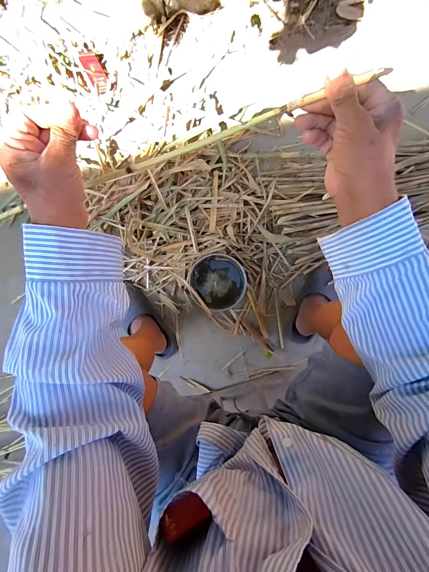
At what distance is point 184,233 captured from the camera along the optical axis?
2.481 ft

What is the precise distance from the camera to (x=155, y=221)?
2.415ft

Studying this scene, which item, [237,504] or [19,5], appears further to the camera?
[19,5]

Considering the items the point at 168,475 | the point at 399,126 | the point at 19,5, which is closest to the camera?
the point at 399,126

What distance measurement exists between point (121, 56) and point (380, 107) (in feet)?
2.791

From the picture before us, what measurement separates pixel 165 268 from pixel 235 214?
25.9 cm

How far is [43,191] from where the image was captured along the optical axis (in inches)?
9.80

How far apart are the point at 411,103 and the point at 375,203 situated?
0.813m

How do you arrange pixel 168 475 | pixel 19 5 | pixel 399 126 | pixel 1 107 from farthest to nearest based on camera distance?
pixel 1 107 → pixel 19 5 → pixel 168 475 → pixel 399 126

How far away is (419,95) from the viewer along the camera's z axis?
2.499 ft

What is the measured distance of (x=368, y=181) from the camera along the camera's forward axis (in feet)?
0.827

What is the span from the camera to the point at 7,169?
247 millimetres

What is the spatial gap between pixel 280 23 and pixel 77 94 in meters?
0.623

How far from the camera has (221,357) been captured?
0.838 metres

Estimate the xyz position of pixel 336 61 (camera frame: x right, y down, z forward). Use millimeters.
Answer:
(357, -661, 768)

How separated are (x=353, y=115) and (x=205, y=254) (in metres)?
0.542

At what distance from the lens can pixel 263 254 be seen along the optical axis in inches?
30.62

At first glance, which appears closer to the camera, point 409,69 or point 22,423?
point 22,423

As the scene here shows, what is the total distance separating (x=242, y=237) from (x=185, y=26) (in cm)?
63.4

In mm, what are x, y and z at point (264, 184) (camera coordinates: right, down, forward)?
(145, -292, 753)

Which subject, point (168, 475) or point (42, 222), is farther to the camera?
point (168, 475)

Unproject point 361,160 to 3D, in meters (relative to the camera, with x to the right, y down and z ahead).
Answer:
(0.138, -0.118, 0.244)

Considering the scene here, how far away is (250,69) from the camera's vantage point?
0.778 meters
